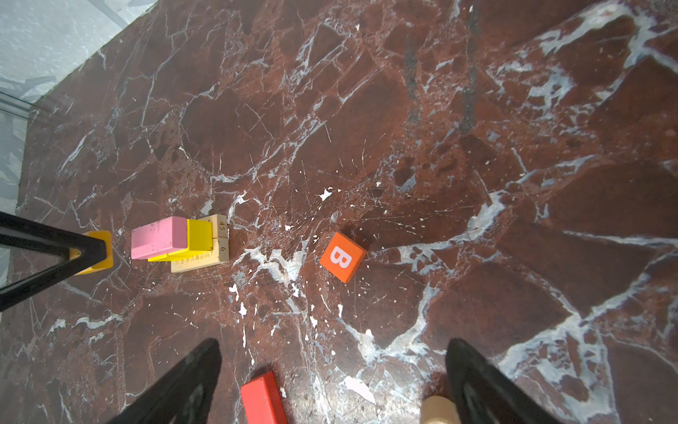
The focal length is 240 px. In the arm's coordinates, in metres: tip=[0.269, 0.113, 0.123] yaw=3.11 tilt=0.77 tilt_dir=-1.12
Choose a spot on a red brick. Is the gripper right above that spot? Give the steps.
Red brick: pixel (262, 400)
Where the gripper would land: (384, 304)
Gap right in the image ≈ -0.109 m
Gap up in the image ≈ -0.079 m
Image right, in the arm's axes = (cos(yaw), sin(yaw)) = (cos(3.11), sin(3.11)) = (-1.000, 0.032)
Image up, in the arm's axes = (-sin(yaw), cos(yaw)) = (-0.032, -1.000)
Move = gap right × image right + gap up × image up = -0.109 × (-1.000, 0.032) + (-0.079) × (-0.032, -1.000) = (0.112, 0.076) m
Goal = tip + move = (0.269, 0.113) + (0.112, 0.076) = (0.381, 0.189) m
Length of the move = √(0.112² + 0.076²) = 0.135 m
Lined up (within 0.02 m)? 0.135 ≥ 0.02, so no
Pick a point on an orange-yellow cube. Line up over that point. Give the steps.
Orange-yellow cube: pixel (109, 242)
Where the gripper would land: (384, 304)
Gap right in the image ≈ -0.207 m
Gap up in the image ≈ 0.048 m
Image right, in the arm's axes = (cos(yaw), sin(yaw)) = (cos(3.11), sin(3.11)) = (-1.000, 0.032)
Image up, in the arm's axes = (-sin(yaw), cos(yaw)) = (-0.032, -1.000)
Move = gap right × image right + gap up × image up = -0.207 × (-1.000, 0.032) + 0.048 × (-0.032, -1.000) = (0.205, -0.055) m
Goal = tip + move = (0.269, 0.113) + (0.205, -0.055) = (0.474, 0.058) m
Length of the move = √(0.205² + (-0.055)²) = 0.212 m
Lined up already (within 0.02 m)? 0.212 ≥ 0.02, so no
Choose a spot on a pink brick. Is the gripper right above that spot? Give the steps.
Pink brick: pixel (157, 237)
Where the gripper would land: (384, 304)
Gap right in the image ≈ -0.199 m
Gap up in the image ≈ 0.056 m
Image right, in the arm's axes = (cos(yaw), sin(yaw)) = (cos(3.11), sin(3.11)) = (-1.000, 0.032)
Image up, in the arm's axes = (-sin(yaw), cos(yaw)) = (-0.032, -1.000)
Move = gap right × image right + gap up × image up = -0.199 × (-1.000, 0.032) + 0.056 × (-0.032, -1.000) = (0.197, -0.062) m
Goal = tip + move = (0.269, 0.113) + (0.197, -0.062) = (0.466, 0.051) m
Length of the move = √(0.197² + (-0.062)²) = 0.207 m
Lined up (within 0.02 m)? 0.207 ≥ 0.02, so no
